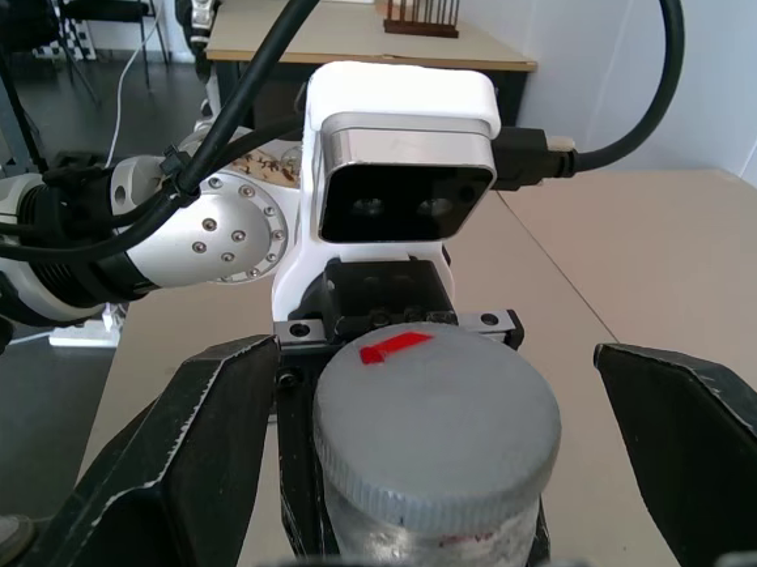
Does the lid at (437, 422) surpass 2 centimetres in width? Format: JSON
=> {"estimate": true}
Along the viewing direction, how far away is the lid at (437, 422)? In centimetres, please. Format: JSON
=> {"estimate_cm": 9.1}
